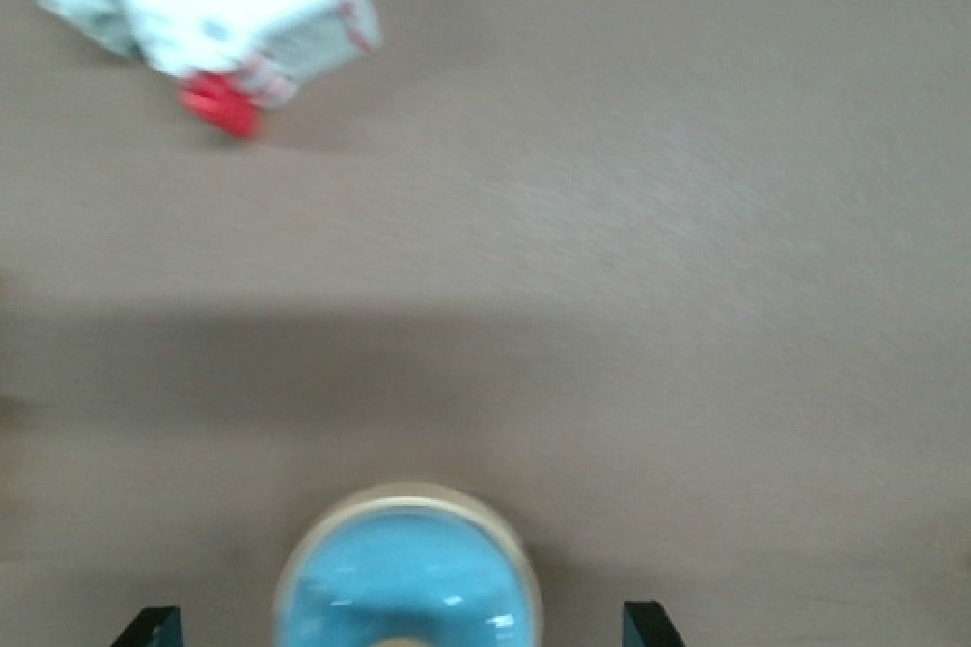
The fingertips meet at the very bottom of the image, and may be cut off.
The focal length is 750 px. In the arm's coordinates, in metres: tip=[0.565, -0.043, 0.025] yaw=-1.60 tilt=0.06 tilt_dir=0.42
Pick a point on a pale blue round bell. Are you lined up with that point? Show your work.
Pale blue round bell: at (406, 595)
Where the gripper would land: (403, 618)
Error right in the image ≈ 0.001 m
Error up in the image ≈ 0.005 m
Image right, in the arm's axes = (cos(yaw), sin(yaw)) = (cos(-1.60), sin(-1.60)) = (-0.029, -1.000)
Image up, in the arm's axes = (-sin(yaw), cos(yaw)) = (1.000, -0.029)
Move = error right × image right + error up × image up = 0.001 × (-0.029, -1.000) + 0.005 × (1.000, -0.029) = (0.005, -0.001) m
Goal = tip + move = (0.565, -0.043) + (0.005, -0.001) = (0.570, -0.044) m
Length of the move = √(0.005² + (-0.001)²) = 0.005 m
Lined up (within 0.02 m)? 0.005 < 0.02, so yes
